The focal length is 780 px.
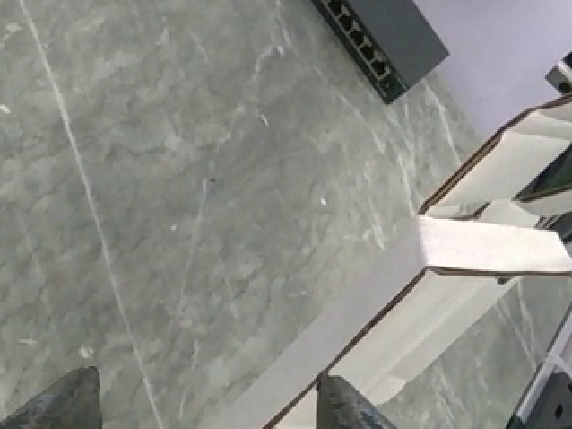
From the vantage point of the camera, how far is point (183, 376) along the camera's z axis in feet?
1.279

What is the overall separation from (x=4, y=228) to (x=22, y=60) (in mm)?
104

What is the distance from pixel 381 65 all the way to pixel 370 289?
467mm

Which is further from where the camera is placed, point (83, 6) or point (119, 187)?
point (83, 6)

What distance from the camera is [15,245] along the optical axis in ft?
1.176

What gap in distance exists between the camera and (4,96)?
39.4 cm

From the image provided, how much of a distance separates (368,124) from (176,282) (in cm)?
25.9

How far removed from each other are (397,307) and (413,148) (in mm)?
472

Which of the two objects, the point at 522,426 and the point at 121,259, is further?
the point at 522,426

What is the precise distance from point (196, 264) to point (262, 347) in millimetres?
60

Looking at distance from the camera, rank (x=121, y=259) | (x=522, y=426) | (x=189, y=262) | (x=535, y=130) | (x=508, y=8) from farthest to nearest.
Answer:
(x=508, y=8)
(x=522, y=426)
(x=189, y=262)
(x=121, y=259)
(x=535, y=130)

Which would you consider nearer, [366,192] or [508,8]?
[366,192]

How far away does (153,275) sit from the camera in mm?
407

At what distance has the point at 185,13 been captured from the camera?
523 millimetres

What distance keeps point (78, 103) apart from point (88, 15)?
67 mm

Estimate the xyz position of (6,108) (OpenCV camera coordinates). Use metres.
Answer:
(-0.142, -0.053, 0.391)

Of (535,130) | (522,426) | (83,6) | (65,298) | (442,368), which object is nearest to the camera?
(535,130)

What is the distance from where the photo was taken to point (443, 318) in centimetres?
19.9

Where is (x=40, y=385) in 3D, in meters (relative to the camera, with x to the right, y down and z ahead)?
(-0.110, 0.076, 0.335)

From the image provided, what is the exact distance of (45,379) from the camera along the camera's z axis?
1.110 ft

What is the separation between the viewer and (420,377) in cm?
52.0

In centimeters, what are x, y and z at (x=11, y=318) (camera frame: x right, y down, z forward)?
(-12.4, 4.7, 34.0)

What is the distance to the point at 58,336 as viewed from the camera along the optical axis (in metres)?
0.352
